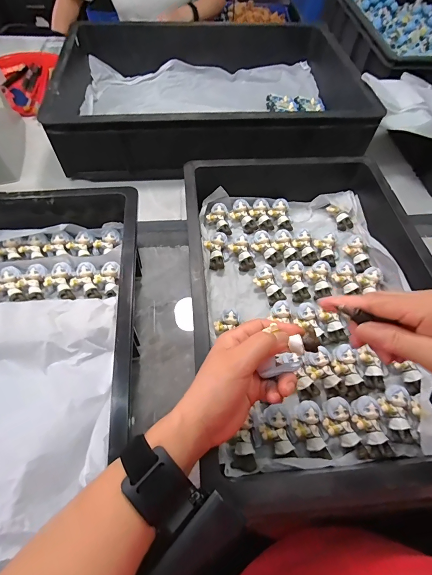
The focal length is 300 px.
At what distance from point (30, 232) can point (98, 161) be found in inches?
7.46

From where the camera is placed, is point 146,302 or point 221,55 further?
point 221,55

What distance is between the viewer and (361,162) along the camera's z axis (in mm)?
511

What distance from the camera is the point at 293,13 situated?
203.9cm

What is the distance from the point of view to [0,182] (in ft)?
1.890

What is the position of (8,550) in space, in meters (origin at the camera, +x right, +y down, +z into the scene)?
(-0.171, 0.216, 0.247)

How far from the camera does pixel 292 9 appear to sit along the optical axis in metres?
2.043

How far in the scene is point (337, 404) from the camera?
35.2 centimetres

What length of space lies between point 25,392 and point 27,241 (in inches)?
9.23

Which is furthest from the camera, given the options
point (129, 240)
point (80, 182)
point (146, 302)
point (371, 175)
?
point (80, 182)

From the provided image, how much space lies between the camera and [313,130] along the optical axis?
568 millimetres

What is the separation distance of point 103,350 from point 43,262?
0.569ft

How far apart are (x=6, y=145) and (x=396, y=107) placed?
774mm

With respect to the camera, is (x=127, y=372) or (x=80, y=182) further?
(x=80, y=182)

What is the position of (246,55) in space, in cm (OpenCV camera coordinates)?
(7.9, -60.7, 78.8)

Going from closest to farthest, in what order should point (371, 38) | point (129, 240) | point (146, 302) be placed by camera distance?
point (129, 240) < point (146, 302) < point (371, 38)

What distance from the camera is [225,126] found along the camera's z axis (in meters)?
0.551

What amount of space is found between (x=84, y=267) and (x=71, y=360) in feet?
0.448

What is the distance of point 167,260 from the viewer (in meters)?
0.494

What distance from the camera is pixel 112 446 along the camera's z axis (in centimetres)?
26.7

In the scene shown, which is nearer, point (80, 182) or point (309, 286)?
point (309, 286)

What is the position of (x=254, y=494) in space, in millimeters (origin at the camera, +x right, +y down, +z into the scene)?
(31, 169, 246)

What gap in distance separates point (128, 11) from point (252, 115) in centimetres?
90.7
